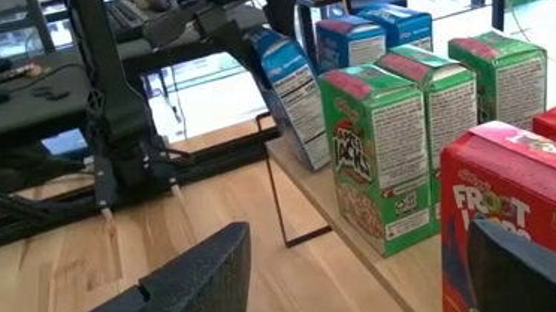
If you stretched a string from the surface at (486, 269) straight to the surface at (171, 111), how long would it be (centimetres)? Round it. Say it as you would aloud.
three hundred thirty-one centimetres

depth from camera for the surface at (486, 269)
Give it in centimetres. Round it. Say it as you would aloud.
nine centimetres

Estimate depth: the surface at (317, 96). Give it in centimetres. Round it. Say it as you would aloud.
forty-four centimetres

quick q: the surface at (464, 250) farther from cam than the surface at (441, 27)? Write 1 for yes and 0 for no.
0

Estimate the distance that separates the surface at (296, 248) and the surface at (317, 96). Give it in centimetres. Round it. Say it as you would aloud.
twenty-four centimetres

Which is farther from the spot the photo was taken from, the surface at (84, 178) or the surface at (296, 248)?
the surface at (84, 178)

Quick sanity check: the surface at (171, 111) more than 200 centimetres out from the camera? Write 1 for yes and 0 for no.
1

